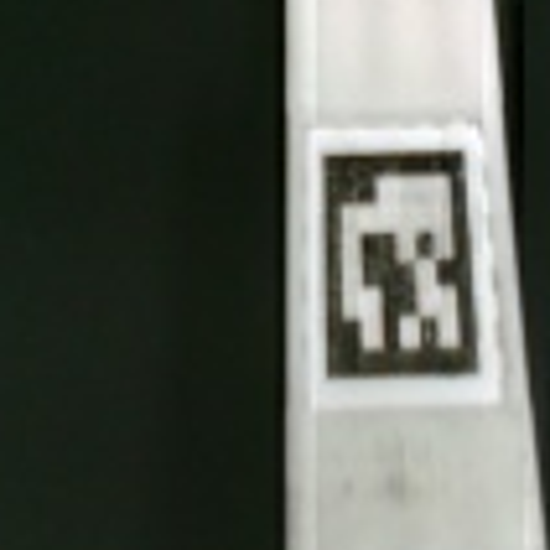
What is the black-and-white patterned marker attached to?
The marker is on a pale, light-grey strip.
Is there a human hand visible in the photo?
No, there isn't.
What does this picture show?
It shows a blurry close-up of a black-and-white square-patterned marker on a pale strip, with dark areas on either side.
Is it the surface at (433, 116) or the surface at (18, 163) that's closer to the camera?
surface at (433, 116)
From the camera's viewpoint, is the surface at (204, 38) closer in than the point seen at (402, 287)? Reply YES or NO.
NO
Depth of the surface at (168, 282) from the viewer? Measure in cm. No need to be exact. Leave out the unit.
14
